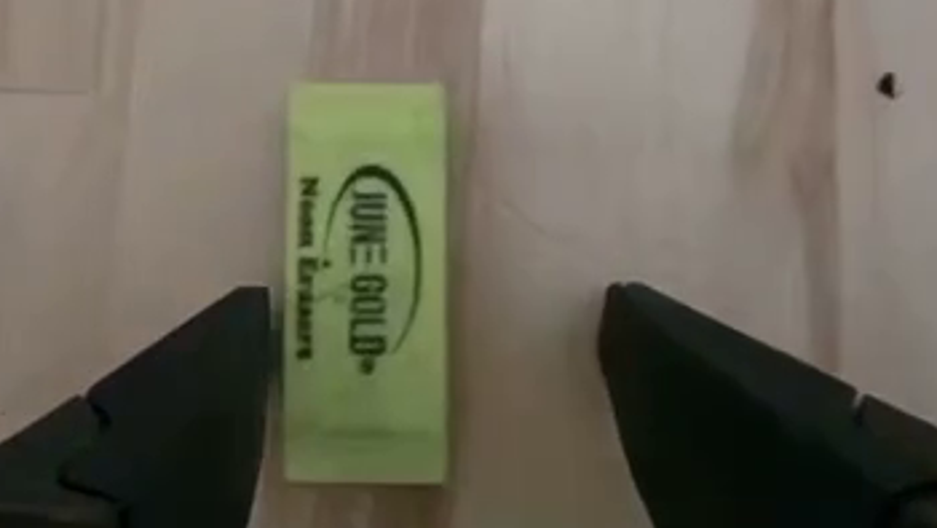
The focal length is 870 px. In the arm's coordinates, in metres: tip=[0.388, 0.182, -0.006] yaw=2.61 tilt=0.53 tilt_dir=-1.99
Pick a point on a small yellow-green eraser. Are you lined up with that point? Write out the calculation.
Small yellow-green eraser: at (368, 282)
Spot straight below the gripper: (436, 319)
Gap right in the image ≈ -0.008 m
Gap up in the image ≈ 0.004 m
Image right, in the arm's axes = (cos(yaw), sin(yaw)) = (cos(2.61), sin(2.61)) = (-0.862, 0.507)
Image up, in the arm's axes = (-sin(yaw), cos(yaw)) = (-0.507, -0.862)
Move = gap right * image right + gap up * image up = -0.008 * (-0.862, 0.507) + 0.004 * (-0.507, -0.862) = (0.005, -0.008) m
Target = tip + move = (0.388, 0.182) + (0.005, -0.008) = (0.393, 0.174) m
Distance to move = sqrt(0.005^2 + (-0.008)^2) = 0.009 m
Lined up (within 0.02 m)? 0.009 < 0.02, so yes
